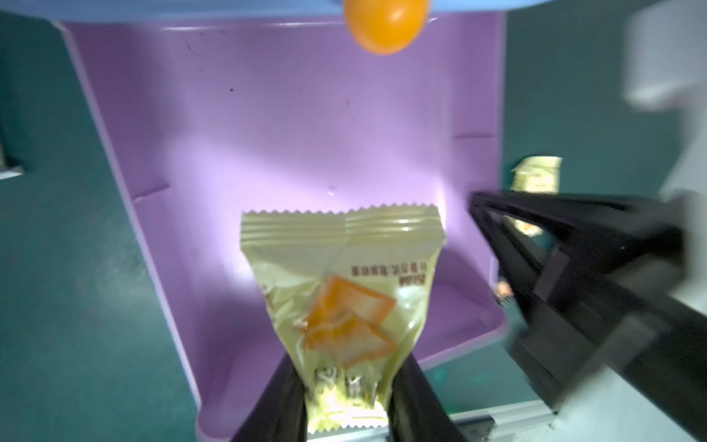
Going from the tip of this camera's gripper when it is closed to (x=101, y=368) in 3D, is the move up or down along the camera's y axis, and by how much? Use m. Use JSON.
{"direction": "down", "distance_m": 0.052}

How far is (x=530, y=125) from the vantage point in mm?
229

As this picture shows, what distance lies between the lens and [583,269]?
0.112m

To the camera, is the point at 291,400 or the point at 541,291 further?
the point at 541,291

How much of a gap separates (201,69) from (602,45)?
0.337m

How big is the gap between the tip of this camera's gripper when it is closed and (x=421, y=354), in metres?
0.081

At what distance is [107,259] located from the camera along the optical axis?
0.158 m

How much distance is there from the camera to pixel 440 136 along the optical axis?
192mm

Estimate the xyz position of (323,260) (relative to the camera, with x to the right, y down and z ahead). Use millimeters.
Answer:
(-8, 12, 71)

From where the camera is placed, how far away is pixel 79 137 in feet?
0.451

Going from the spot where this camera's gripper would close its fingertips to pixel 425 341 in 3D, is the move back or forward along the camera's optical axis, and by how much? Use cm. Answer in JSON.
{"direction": "forward", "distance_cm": 6.8}

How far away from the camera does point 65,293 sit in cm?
15.7

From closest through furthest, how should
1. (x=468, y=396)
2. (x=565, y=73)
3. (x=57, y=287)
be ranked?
(x=57, y=287), (x=565, y=73), (x=468, y=396)

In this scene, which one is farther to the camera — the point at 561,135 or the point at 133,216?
the point at 561,135

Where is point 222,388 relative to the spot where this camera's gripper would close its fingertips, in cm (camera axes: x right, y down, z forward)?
(-7.7, 4.6, 5.3)

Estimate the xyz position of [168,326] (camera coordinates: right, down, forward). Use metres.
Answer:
(-0.135, 0.077, 0.183)

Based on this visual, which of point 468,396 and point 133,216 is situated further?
point 468,396

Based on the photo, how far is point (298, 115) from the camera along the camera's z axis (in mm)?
163

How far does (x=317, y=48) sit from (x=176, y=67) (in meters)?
0.081

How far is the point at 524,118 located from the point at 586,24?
0.291 ft

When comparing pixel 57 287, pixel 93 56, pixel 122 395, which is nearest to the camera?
pixel 93 56

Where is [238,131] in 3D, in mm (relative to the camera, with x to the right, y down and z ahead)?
(-70, -50, 155)

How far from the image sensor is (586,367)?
10.1 cm

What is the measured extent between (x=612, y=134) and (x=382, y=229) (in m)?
0.348

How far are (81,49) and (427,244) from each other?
0.151m

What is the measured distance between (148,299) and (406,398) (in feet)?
0.619

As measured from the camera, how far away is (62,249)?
15.0cm
